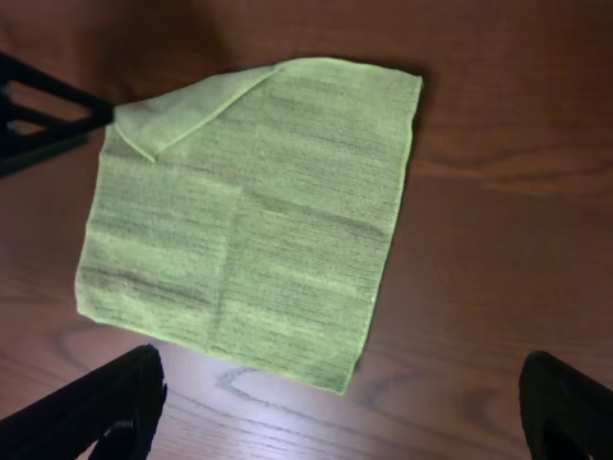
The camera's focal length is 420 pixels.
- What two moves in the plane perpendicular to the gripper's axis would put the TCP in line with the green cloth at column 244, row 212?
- Left: 9.3 centimetres, down: 8.3 centimetres
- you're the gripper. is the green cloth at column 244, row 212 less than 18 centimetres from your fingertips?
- Nope
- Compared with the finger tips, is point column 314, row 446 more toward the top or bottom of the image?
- Bottom
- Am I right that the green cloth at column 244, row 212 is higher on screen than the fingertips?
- Yep
